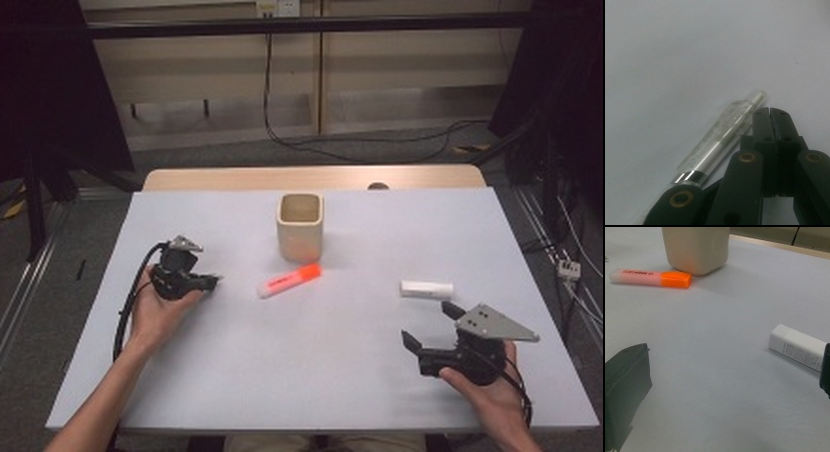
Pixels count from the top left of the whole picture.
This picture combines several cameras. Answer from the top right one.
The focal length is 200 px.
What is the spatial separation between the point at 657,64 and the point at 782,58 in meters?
0.078

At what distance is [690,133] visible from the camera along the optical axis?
113mm

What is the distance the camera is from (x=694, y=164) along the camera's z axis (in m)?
0.107

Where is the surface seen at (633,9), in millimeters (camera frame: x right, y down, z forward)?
(-56, -70, 148)

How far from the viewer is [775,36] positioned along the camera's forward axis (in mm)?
134

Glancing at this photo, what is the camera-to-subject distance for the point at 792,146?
0.072 m

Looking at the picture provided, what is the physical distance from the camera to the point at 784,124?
8.2 centimetres

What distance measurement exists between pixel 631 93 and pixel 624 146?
0.101 ft

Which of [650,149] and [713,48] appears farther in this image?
[713,48]

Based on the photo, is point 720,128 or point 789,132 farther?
point 720,128

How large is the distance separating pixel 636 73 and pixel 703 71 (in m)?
0.040

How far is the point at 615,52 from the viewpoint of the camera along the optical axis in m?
0.135

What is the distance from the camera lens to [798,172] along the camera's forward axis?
6.6cm

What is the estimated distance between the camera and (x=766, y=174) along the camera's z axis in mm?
72

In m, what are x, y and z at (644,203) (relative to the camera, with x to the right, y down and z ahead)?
(-0.034, 0.043, 0.102)

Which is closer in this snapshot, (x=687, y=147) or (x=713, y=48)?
(x=687, y=147)

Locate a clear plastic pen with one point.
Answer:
(723, 135)

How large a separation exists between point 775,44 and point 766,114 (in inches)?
2.58
